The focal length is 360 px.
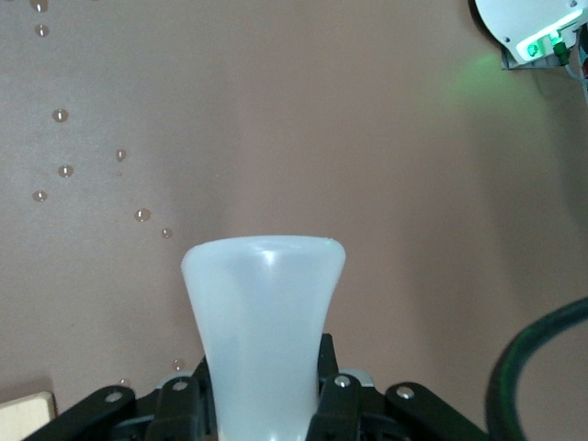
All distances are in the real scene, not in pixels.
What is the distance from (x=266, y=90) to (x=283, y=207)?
121mm

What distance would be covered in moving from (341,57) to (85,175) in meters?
0.295

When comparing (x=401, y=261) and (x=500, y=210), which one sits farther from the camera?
(x=500, y=210)

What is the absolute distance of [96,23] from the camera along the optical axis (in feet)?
1.002

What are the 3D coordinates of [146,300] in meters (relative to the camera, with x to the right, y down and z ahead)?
(-0.125, 0.066, 0.296)

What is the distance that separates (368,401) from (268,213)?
0.249 m

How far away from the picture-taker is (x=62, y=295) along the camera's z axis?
27.3cm

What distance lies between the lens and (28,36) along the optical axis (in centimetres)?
28.4

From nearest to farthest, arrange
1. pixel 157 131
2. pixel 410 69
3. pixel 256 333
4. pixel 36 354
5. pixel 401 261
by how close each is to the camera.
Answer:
pixel 256 333, pixel 36 354, pixel 157 131, pixel 401 261, pixel 410 69

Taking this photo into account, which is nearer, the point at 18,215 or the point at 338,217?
the point at 18,215

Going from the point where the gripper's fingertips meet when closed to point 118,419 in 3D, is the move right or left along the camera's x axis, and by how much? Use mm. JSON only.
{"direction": "left", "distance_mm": 41}

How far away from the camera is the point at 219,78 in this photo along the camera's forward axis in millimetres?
344

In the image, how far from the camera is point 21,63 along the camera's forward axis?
0.280 meters

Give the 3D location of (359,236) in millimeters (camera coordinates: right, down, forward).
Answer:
(69, 16, 387)

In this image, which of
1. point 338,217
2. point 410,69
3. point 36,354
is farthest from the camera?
point 410,69

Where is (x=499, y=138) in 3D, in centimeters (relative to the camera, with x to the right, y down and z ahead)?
(28.9, -11.9, 50.1)

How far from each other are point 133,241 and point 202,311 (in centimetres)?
19.8

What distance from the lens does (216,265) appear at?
0.414 ft

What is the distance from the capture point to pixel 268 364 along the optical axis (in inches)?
4.67

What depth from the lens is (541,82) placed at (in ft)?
1.827

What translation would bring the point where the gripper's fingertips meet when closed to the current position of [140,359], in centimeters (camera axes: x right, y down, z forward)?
(-11.7, 5.3, 12.5)

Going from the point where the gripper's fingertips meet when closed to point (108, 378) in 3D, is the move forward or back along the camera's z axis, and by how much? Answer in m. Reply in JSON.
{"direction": "forward", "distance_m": 0.114}

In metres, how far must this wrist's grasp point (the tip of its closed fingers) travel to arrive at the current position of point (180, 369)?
0.174

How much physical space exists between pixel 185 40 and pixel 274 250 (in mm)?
296

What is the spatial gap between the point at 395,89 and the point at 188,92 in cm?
24.8

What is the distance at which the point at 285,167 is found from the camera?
0.361m

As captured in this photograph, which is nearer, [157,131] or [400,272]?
[157,131]
